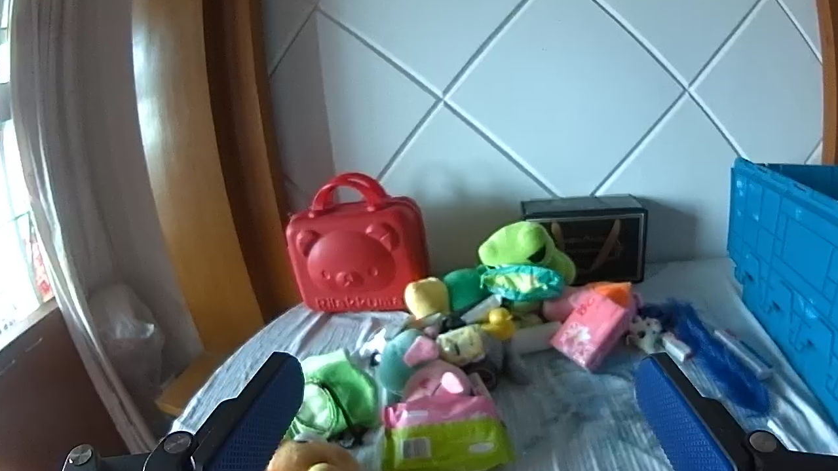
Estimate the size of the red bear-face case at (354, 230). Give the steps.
Real span ≈ 30.2 cm
Edge pixels: (347, 172), (365, 311)
Span in pixels = √((365 − 347)² + (311 − 172)²) = 140 px
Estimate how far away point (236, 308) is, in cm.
98.9
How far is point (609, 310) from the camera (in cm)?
61.7
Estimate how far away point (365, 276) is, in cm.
81.1
